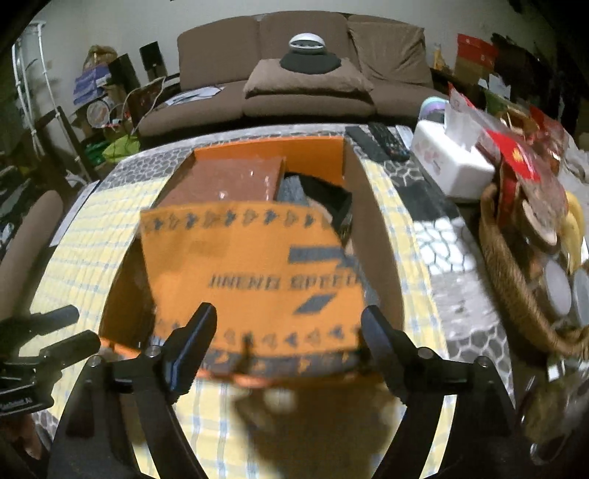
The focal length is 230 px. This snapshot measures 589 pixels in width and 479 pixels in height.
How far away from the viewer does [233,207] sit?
0.176 m

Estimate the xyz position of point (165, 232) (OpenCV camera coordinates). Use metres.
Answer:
(-0.104, -0.011, 0.170)

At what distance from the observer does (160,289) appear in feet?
0.597

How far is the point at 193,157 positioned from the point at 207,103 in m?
0.814

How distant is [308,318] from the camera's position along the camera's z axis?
0.163m

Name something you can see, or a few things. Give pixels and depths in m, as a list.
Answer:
- orange towel [253, 272]: 0.173 m

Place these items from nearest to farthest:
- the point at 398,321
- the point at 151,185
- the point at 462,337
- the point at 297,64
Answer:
1. the point at 398,321
2. the point at 462,337
3. the point at 151,185
4. the point at 297,64

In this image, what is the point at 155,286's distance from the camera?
18.4 centimetres

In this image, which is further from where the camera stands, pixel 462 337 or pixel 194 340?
pixel 462 337

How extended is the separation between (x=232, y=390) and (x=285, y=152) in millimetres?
307

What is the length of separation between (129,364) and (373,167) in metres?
0.445

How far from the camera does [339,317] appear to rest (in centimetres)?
15.8

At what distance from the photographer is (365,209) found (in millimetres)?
233

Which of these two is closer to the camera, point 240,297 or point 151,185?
point 240,297

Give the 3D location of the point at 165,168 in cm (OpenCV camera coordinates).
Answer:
(-29.9, -18.6, 46.8)

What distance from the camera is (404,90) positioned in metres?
0.888

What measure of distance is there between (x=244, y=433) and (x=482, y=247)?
373 mm

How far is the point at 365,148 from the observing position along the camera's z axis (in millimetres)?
437
